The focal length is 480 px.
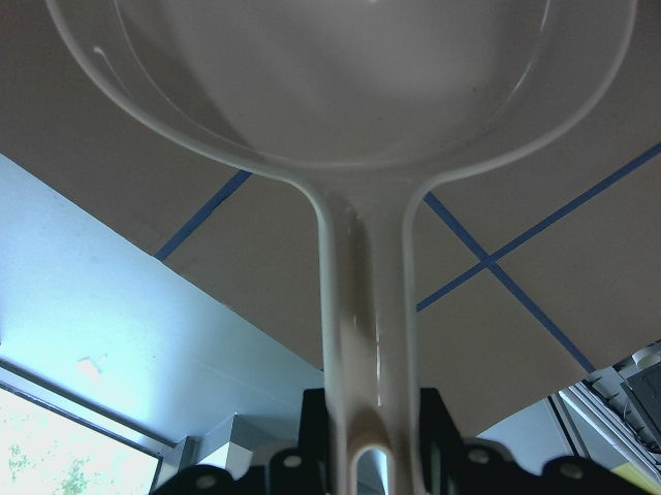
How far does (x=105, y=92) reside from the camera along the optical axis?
0.164 metres

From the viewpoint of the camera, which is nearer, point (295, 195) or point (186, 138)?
point (186, 138)

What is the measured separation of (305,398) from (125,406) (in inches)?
76.08

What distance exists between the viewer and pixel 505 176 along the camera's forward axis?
43.6 centimetres

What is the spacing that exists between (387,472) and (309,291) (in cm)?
36.8

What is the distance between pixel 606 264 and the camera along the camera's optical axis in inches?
19.53

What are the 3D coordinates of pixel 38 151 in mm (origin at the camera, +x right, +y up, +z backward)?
(-251, 84, -407)

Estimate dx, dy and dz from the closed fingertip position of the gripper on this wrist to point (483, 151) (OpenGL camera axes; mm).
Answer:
(47, 96, -28)

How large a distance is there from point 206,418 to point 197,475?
1.931 metres

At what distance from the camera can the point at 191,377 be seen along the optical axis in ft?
5.681

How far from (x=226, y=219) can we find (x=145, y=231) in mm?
79

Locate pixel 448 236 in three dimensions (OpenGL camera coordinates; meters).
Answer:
(0.113, 0.013, -0.471)

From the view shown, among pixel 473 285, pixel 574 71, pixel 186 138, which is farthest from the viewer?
pixel 473 285

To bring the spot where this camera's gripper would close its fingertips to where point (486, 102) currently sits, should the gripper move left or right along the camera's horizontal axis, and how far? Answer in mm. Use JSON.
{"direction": "right", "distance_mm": 60}

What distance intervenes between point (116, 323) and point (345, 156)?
61.11 inches

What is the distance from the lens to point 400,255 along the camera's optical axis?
150 millimetres

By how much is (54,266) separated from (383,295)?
1.541m

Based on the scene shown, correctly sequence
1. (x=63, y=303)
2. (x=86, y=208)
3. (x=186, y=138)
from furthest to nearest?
1. (x=63, y=303)
2. (x=86, y=208)
3. (x=186, y=138)

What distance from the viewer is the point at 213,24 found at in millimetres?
210

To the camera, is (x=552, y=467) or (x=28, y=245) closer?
(x=552, y=467)

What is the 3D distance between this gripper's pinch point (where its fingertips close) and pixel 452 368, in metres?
0.448

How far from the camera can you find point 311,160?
0.218 metres

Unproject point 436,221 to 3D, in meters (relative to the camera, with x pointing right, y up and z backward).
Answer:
(0.099, 0.027, -0.460)

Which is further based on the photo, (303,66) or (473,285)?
(473,285)

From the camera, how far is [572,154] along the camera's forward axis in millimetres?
424

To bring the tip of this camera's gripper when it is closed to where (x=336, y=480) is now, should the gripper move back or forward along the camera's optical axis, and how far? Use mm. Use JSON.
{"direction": "back", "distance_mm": 26}

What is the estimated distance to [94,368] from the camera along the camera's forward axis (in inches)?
66.56
